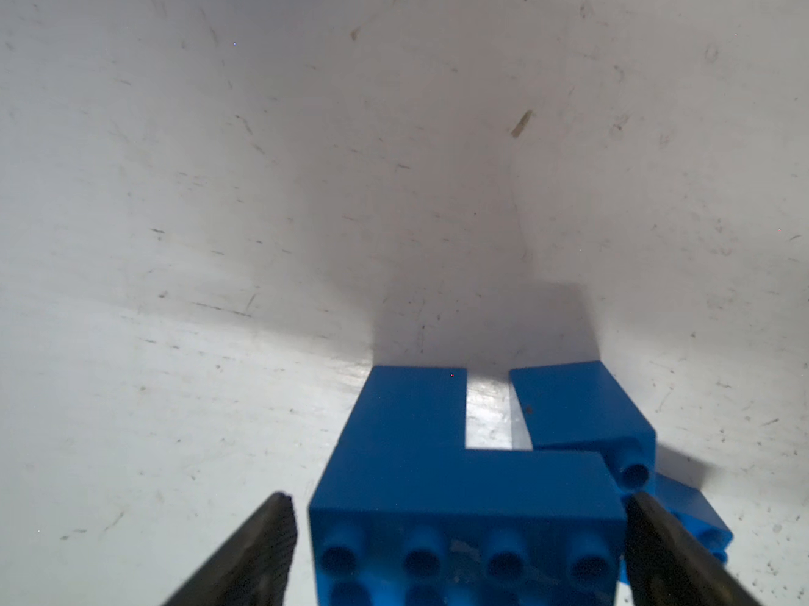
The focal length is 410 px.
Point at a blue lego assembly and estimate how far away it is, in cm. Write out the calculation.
Location: (465, 542)
Opposite edges: (310, 501), (625, 516)
Size in the image = √((625 − 310)² + (516 − 501)²) = 315 px
Actual size ≈ 6.0 cm
Depth = focal length × actual size ÷ size in the image = 410 × 6.0 ÷ 315 = 7.8 cm
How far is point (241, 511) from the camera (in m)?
0.15
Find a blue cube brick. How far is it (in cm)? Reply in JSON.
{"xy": [578, 410], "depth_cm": 11.3}
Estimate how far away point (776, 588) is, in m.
0.17
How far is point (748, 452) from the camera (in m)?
0.15
